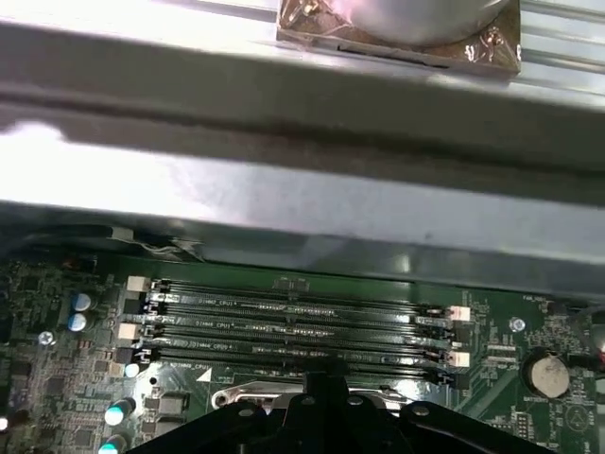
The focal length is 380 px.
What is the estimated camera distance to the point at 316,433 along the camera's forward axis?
3.72 inches

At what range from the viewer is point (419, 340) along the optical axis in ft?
0.61

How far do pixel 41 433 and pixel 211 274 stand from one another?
0.330 feet

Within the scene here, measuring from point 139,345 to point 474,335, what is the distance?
0.16 meters

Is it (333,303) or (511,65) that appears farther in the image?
(511,65)

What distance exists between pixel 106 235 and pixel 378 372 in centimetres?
13.8

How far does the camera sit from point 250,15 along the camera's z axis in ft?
0.78

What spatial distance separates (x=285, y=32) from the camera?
230 millimetres

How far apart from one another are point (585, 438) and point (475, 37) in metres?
0.24

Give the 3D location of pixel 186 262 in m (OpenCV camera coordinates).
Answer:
(-0.057, 0.015, 0.184)

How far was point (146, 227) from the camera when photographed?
13.6 cm

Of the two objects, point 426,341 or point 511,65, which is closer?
point 426,341

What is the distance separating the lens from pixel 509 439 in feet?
0.31

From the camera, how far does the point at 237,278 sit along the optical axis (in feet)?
0.61

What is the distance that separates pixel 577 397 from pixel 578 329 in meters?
0.04

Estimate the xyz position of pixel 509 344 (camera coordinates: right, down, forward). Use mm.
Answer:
(109, 59, 194)

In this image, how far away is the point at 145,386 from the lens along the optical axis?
6.81 inches

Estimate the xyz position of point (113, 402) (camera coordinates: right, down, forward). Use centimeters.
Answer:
(-8.7, 7.9, 17.1)

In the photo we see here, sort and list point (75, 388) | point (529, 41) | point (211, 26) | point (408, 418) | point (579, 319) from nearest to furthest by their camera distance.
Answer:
point (408, 418) → point (75, 388) → point (579, 319) → point (211, 26) → point (529, 41)

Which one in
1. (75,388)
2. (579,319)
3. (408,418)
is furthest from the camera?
(579,319)

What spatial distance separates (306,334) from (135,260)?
0.300ft

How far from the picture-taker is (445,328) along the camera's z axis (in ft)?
0.59

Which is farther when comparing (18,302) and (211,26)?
(211,26)
